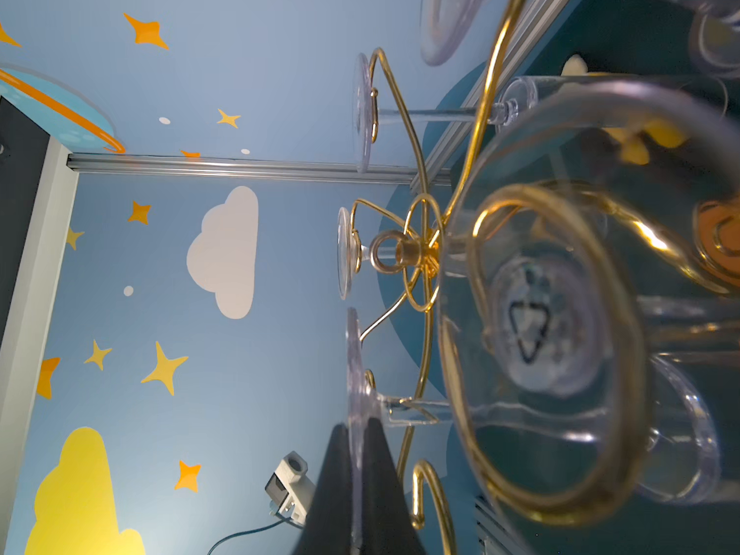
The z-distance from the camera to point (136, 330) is 71.6 centimetres.
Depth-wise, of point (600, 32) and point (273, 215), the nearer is point (600, 32).
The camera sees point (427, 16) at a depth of 12.1 centimetres.
